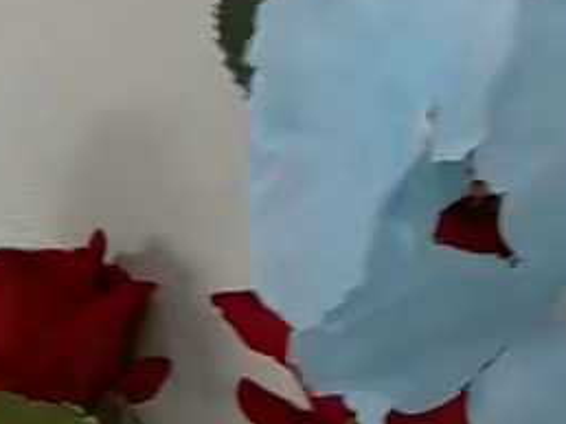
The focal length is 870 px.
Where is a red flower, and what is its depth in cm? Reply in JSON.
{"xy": [80, 326], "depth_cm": 27.5}
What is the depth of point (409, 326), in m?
0.115
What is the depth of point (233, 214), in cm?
29.1
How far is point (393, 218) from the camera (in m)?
0.111
